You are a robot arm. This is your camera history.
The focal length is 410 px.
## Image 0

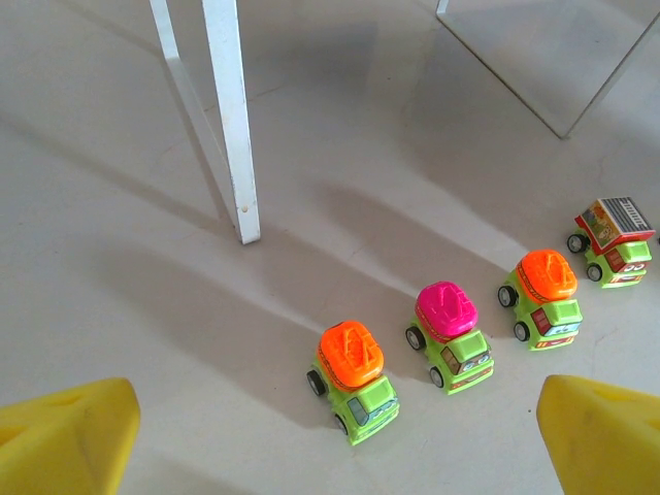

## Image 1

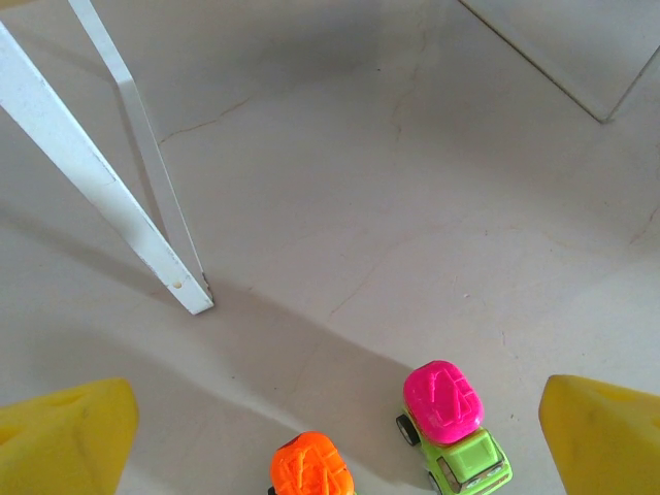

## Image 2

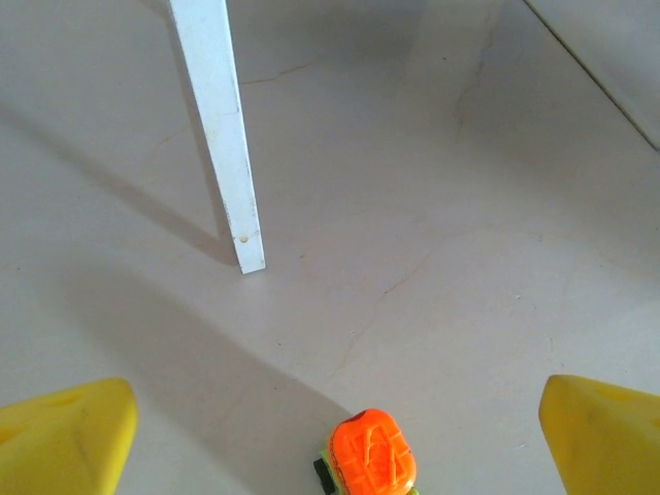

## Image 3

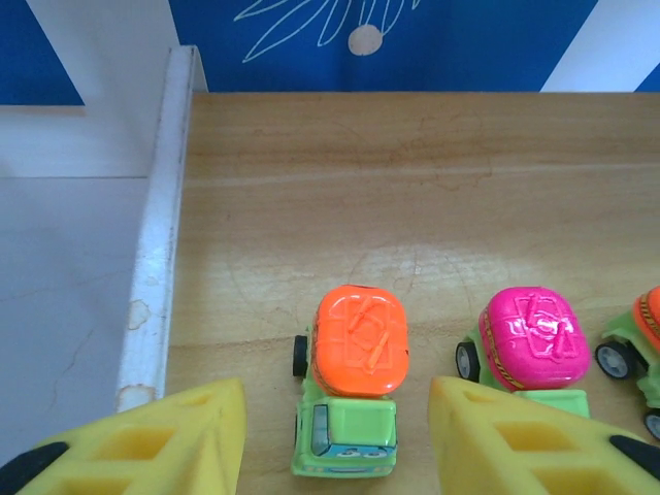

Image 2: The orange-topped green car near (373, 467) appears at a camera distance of 13.3 centimetres.
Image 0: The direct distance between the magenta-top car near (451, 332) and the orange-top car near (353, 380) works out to 5.6 centimetres.
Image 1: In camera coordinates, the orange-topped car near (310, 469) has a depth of 14.0 centimetres.
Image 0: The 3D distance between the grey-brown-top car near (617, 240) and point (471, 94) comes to 18.5 centimetres.
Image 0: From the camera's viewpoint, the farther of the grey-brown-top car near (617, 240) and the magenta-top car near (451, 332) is the grey-brown-top car.
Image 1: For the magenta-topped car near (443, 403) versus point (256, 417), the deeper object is point (256, 417).
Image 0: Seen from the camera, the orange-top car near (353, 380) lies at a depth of 17.9 centimetres.
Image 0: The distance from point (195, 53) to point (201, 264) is 21.6 centimetres.
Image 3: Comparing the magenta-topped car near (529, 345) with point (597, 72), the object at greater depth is point (597, 72).
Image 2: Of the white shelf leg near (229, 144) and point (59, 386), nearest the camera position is the white shelf leg near (229, 144).
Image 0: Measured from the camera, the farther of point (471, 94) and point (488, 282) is point (471, 94).
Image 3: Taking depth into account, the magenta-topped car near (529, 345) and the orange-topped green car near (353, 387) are 5.0 centimetres apart.
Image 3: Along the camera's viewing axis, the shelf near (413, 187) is 17.7 centimetres out.
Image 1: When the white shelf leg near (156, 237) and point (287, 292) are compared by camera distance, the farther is point (287, 292).
